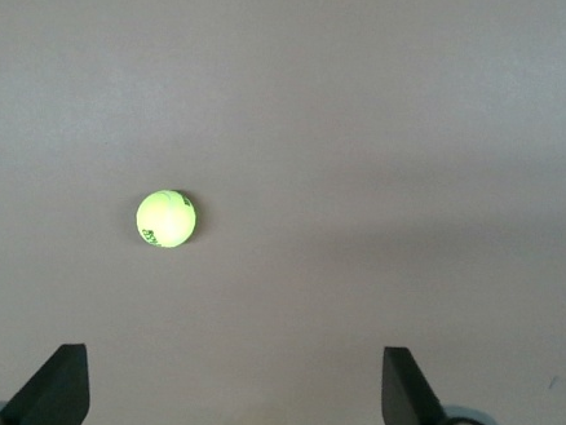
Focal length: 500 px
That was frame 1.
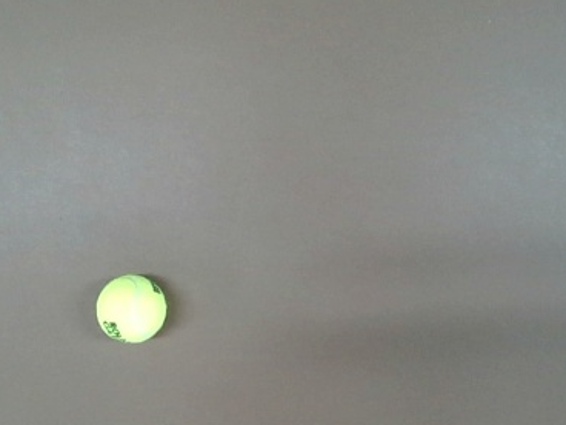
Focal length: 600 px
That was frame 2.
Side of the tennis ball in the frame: left.
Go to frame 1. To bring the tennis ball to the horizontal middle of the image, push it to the right.
